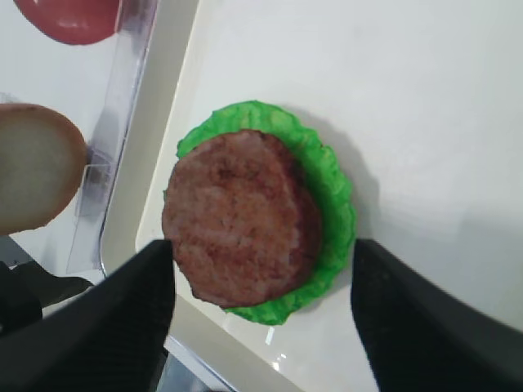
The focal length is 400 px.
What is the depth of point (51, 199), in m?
0.30
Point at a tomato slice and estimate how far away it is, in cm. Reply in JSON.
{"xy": [73, 22], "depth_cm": 24.5}
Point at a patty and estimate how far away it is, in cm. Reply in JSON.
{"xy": [242, 216], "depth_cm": 18.4}
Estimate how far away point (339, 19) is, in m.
0.21
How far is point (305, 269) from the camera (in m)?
0.17
